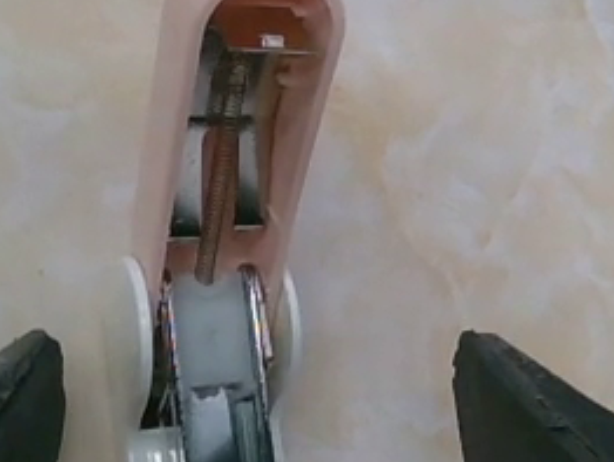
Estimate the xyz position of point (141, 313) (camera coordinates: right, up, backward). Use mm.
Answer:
(-26, -13, -143)

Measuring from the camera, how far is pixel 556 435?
102 mm

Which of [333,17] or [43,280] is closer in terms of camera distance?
[333,17]

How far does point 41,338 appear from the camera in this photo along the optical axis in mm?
141

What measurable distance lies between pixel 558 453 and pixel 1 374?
0.07 m

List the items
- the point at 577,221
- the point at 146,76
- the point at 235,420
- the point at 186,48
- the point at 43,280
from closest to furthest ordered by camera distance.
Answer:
1. the point at 186,48
2. the point at 235,420
3. the point at 43,280
4. the point at 146,76
5. the point at 577,221

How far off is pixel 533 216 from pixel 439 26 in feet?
0.16

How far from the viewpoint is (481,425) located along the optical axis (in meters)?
0.13

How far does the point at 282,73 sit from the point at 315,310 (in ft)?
0.21

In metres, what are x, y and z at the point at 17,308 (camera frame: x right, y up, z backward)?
(-0.050, -0.014, -0.159)

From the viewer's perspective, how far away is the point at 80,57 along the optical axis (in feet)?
0.59

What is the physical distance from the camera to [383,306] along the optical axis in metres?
0.19

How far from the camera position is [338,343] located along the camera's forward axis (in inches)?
7.05

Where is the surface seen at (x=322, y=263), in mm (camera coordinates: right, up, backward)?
(3, -7, -184)

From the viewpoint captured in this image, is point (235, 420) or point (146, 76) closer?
point (235, 420)

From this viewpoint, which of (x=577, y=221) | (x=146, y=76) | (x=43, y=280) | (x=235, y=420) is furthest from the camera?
(x=577, y=221)

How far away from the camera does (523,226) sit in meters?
0.20

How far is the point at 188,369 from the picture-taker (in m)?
0.14

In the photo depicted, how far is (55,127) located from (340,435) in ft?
0.26

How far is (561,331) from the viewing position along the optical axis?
0.20 m

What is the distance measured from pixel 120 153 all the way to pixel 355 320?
5.6cm

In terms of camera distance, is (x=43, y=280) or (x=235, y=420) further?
(x=43, y=280)

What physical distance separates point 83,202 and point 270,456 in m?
0.06
